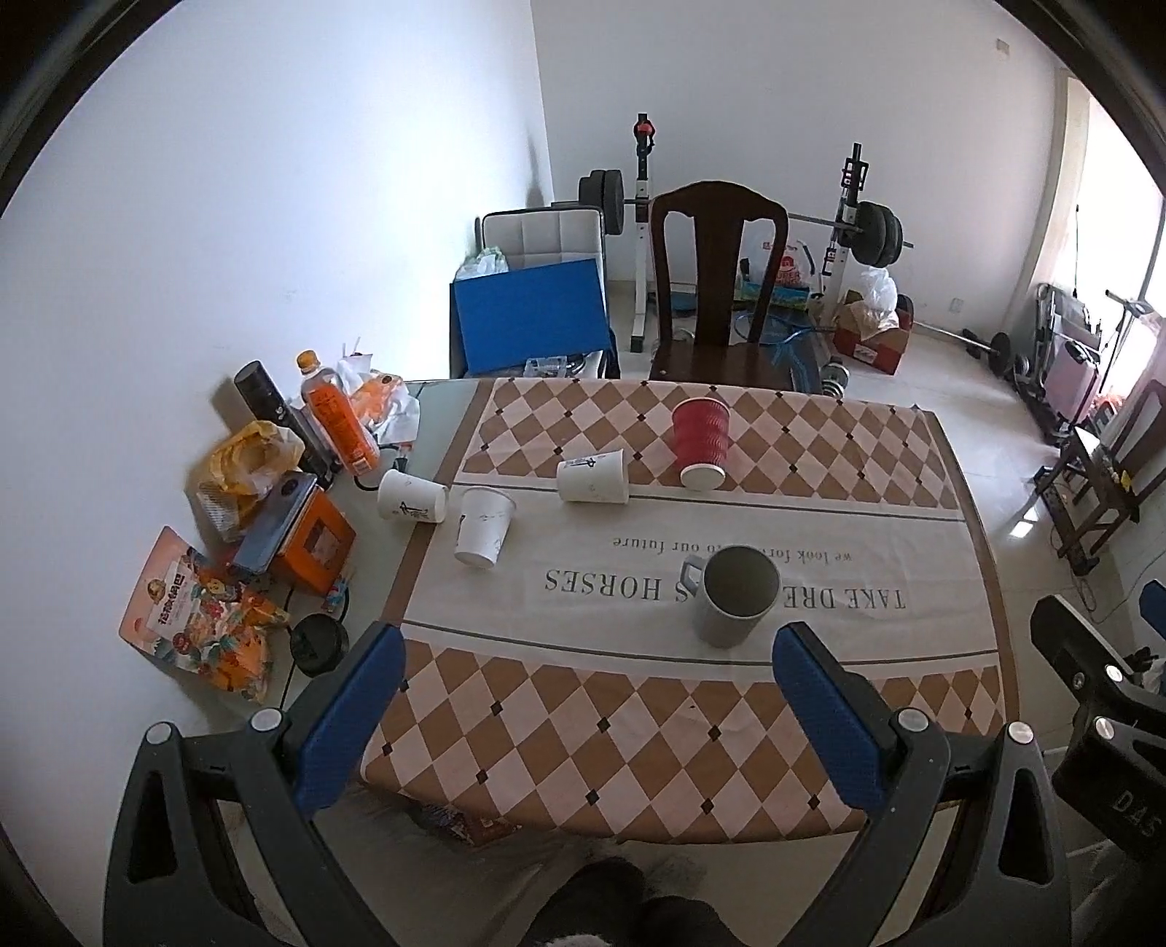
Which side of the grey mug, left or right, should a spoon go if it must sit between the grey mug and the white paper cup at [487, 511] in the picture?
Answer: left
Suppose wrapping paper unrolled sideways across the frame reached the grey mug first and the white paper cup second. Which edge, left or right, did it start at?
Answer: right
